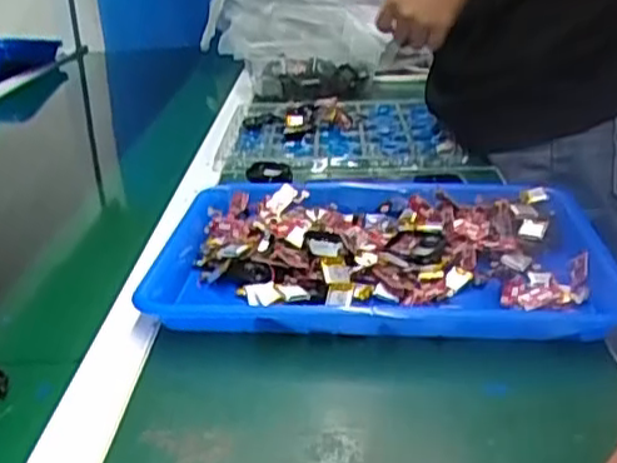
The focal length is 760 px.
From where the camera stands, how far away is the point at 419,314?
479 mm

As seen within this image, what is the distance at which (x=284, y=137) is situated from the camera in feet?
3.038

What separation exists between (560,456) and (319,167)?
476 millimetres

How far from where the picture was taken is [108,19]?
2023 millimetres

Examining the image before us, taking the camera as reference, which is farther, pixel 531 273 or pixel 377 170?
pixel 377 170

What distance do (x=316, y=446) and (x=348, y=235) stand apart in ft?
0.775

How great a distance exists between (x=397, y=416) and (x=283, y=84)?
0.805 metres

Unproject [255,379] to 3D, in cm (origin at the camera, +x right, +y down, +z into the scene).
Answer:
(-3.3, 9.2, 47.5)

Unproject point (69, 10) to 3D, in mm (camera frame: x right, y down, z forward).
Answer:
(-535, -495, 1694)

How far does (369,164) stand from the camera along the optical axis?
82.9 cm

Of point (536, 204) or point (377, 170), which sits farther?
point (377, 170)

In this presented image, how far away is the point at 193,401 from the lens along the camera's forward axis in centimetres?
45.0

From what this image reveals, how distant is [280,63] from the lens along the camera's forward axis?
1.162m

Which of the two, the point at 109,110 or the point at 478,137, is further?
the point at 109,110

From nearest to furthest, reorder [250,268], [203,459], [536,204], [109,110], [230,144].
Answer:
[203,459], [250,268], [536,204], [230,144], [109,110]

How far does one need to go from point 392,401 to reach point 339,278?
12.3 cm

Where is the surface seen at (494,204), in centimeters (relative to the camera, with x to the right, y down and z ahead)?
(15.6, -2.3, 64.4)

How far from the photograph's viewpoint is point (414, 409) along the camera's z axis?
1.428ft

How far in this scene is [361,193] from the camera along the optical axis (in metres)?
0.696

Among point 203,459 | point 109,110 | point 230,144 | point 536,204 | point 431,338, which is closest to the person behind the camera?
point 203,459

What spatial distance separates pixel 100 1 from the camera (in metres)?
2.051

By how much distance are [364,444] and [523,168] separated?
489mm

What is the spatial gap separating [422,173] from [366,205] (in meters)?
0.137
